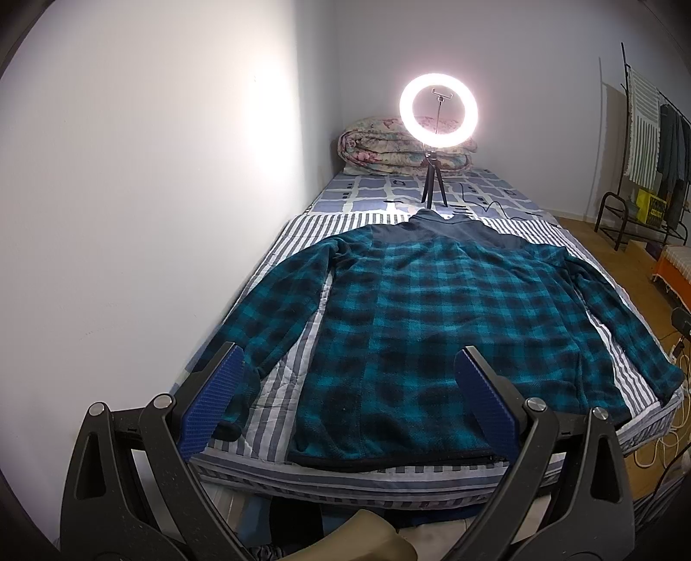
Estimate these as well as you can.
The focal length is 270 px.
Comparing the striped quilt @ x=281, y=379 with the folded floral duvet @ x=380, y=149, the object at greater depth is the folded floral duvet.
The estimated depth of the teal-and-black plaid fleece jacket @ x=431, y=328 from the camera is 0.403 metres.
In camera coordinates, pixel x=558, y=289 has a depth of 0.438 metres.
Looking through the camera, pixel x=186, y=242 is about 0.382 metres away.
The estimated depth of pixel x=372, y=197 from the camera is 1.025 metres.
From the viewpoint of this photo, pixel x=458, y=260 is 0.564 metres away.
